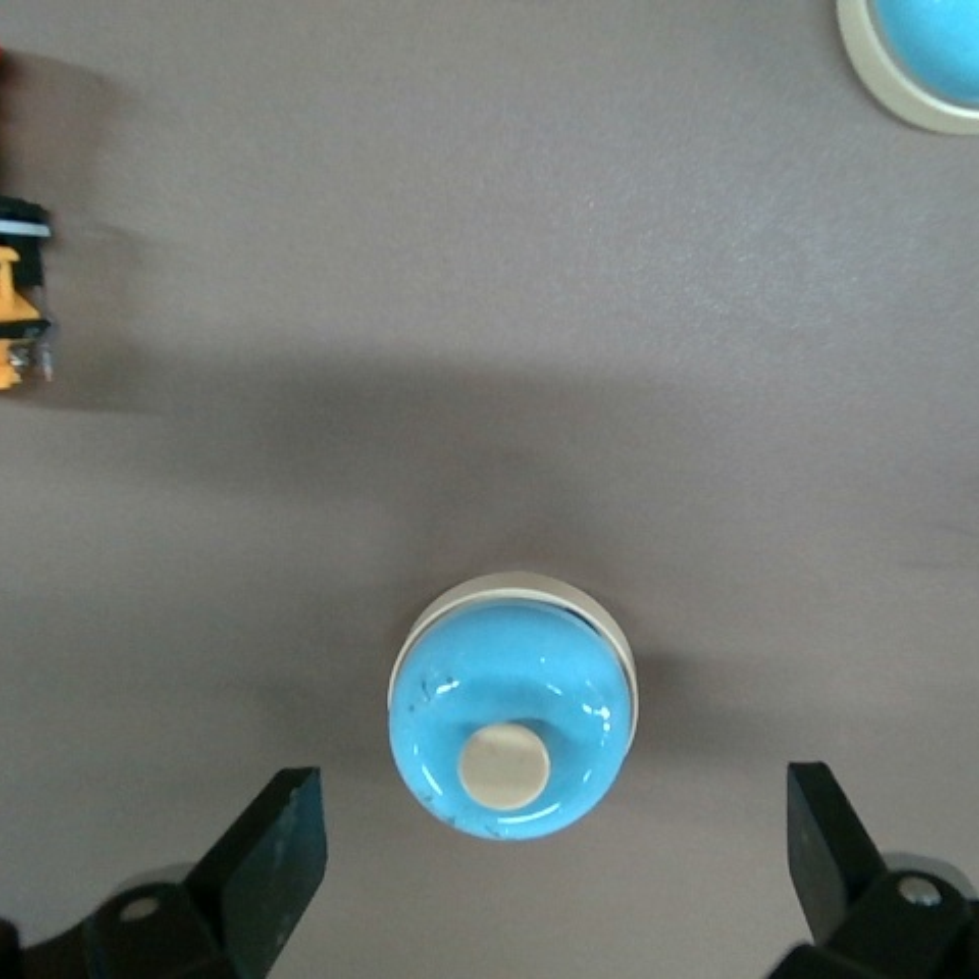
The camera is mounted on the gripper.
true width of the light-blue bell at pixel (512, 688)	0.058 m
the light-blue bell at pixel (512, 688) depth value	0.175 m
